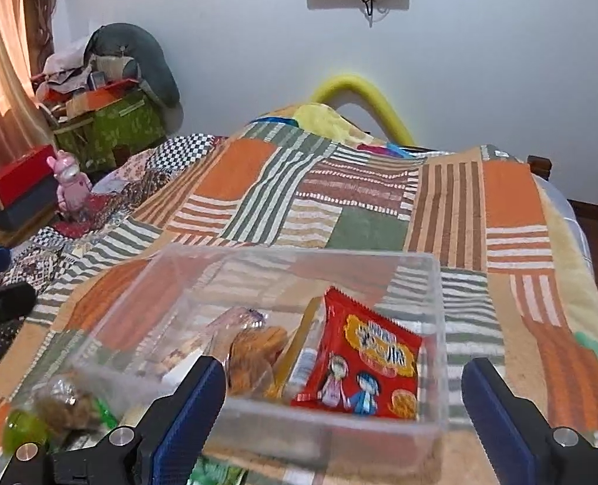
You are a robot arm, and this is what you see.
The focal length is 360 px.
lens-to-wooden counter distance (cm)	can't see any wooden counter
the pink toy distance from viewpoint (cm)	98
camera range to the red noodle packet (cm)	24
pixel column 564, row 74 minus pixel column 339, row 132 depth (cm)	24
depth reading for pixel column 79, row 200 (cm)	102
